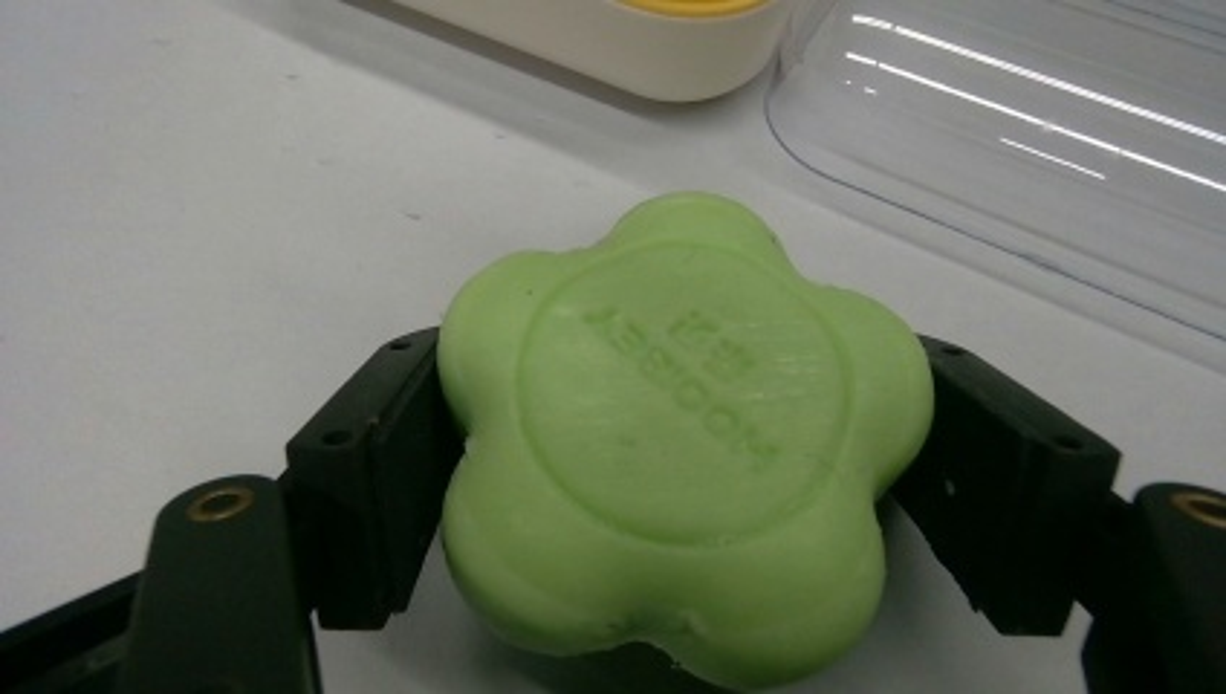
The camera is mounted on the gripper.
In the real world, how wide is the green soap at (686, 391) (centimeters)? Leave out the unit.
5.0
